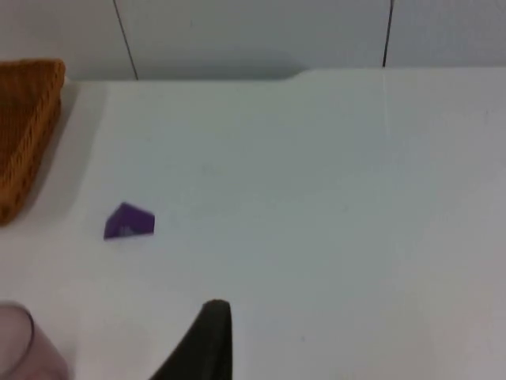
In this image, is the purple block @ (129, 222) narrower than 21 millimeters? (Y/N)
Answer: N.
The purple block @ (129, 222) — how long is it? (Unit: mm)
Answer: Around 57 millimeters.
